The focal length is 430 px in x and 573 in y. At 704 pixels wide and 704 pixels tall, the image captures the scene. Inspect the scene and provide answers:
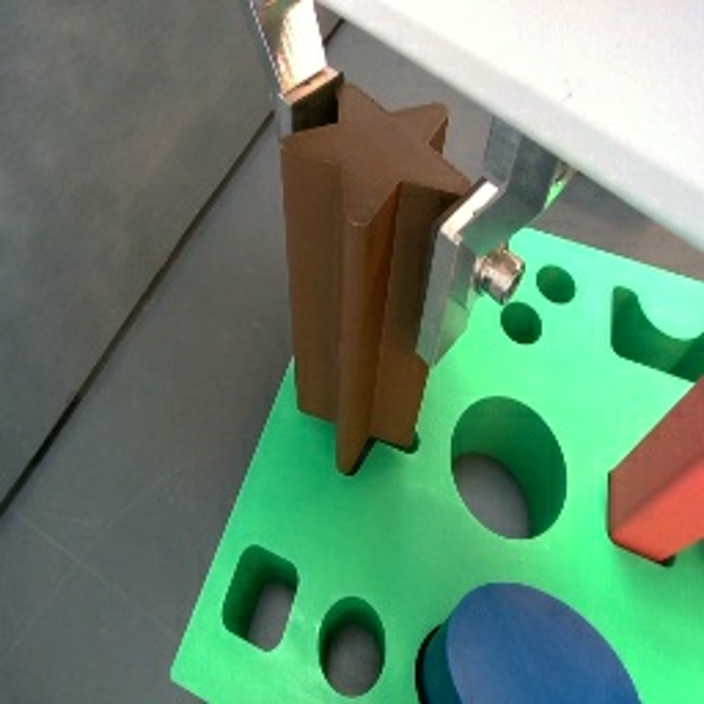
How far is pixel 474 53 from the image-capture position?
0.07 m

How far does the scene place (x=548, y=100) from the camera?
6.8 cm

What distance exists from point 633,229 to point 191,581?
357 mm

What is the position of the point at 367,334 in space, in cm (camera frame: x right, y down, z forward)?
(0.8, -0.5, 14.3)

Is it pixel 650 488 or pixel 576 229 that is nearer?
pixel 650 488

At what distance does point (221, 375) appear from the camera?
27.9 centimetres

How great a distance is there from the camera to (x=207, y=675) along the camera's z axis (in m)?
0.16

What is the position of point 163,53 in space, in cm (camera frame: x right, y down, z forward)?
(-13.7, -17.2, 32.4)

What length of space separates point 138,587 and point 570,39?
0.25m

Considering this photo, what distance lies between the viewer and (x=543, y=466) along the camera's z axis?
0.21 m

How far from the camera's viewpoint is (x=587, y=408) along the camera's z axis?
8.14 inches

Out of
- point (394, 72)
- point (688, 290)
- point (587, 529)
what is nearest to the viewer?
point (587, 529)

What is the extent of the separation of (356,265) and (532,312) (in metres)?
0.15

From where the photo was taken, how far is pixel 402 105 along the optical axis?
1.309ft

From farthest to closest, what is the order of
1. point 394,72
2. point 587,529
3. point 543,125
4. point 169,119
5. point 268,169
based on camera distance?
point 394,72 > point 268,169 > point 169,119 > point 587,529 > point 543,125

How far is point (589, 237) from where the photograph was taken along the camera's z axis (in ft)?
1.06

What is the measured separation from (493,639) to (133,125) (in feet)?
1.06

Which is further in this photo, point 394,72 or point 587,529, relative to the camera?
point 394,72

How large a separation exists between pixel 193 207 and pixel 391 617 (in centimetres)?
26.6

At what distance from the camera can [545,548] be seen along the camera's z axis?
179 millimetres

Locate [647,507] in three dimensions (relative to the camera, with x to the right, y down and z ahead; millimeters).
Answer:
(114, 43, 159)

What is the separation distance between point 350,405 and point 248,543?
0.07 m

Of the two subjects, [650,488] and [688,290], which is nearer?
[650,488]
